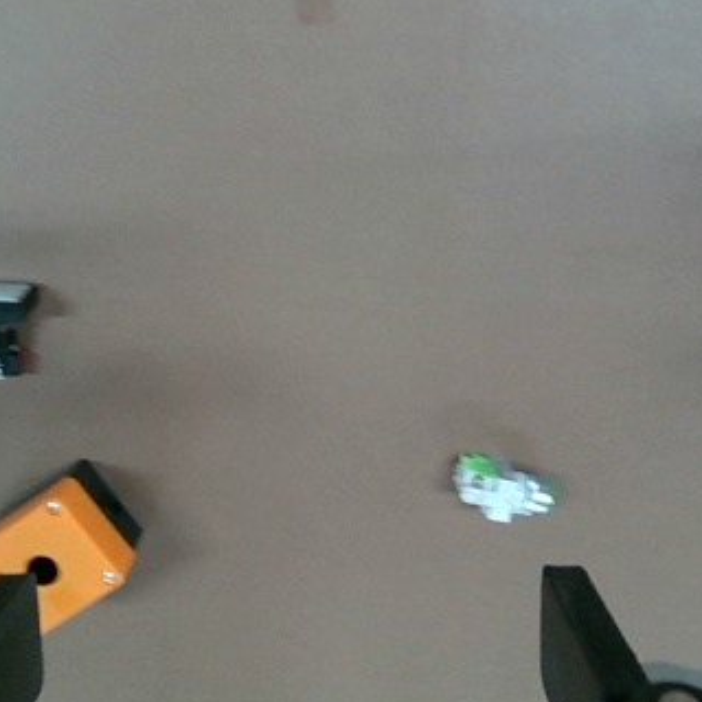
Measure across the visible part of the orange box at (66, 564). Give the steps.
Real span ≈ 7.6 cm
Endpoints: (22, 506), (95, 603)
Span in pixels = √((95 − 22)² + (603 − 506)²) = 121 px
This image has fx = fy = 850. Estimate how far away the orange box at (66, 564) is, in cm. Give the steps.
Distance from the camera = focal length × real span / span in pixels = 850 × 7.6 / 121 = 53.4 cm
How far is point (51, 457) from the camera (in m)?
0.587
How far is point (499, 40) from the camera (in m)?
0.539
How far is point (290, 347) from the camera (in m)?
0.575
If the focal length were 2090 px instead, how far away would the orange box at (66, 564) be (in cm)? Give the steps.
Distance from the camera = focal length × real span / span in pixels = 2090 × 7.6 / 121 = 131.3 cm
